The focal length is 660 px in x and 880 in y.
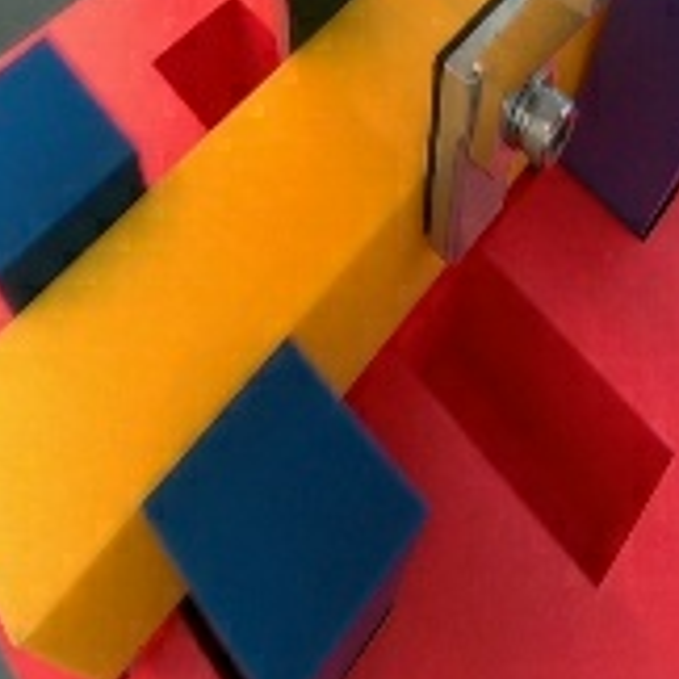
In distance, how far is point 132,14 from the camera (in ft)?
0.670

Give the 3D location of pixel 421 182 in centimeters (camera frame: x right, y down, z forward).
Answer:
(1.6, -2.3, 12.5)

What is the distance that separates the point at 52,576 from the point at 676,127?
0.148 metres

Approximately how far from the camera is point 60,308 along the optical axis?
115 mm

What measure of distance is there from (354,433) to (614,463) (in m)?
0.109

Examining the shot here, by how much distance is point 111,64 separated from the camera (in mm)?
197

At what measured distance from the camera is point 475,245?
180mm

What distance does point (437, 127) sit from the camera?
0.115m

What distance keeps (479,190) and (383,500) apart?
53mm

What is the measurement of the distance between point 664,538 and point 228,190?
0.114 metres

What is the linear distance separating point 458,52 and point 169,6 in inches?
5.16

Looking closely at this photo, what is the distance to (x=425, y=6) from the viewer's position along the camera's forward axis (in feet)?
0.468

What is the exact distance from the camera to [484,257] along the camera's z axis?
17.8 cm

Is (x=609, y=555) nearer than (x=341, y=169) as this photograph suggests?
No

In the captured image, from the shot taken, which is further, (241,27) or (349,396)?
(241,27)

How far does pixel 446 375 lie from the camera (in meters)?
0.215

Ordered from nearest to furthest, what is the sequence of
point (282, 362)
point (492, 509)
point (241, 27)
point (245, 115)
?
point (282, 362)
point (245, 115)
point (492, 509)
point (241, 27)

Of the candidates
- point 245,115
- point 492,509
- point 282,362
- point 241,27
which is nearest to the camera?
point 282,362

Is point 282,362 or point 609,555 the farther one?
point 609,555

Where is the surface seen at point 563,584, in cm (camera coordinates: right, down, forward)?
(5.0, 4.1, 14.7)

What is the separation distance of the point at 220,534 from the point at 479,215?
0.227 ft

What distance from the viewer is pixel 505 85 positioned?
10.6 cm

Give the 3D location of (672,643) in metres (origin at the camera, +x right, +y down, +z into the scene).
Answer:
(0.073, 0.050, 0.143)
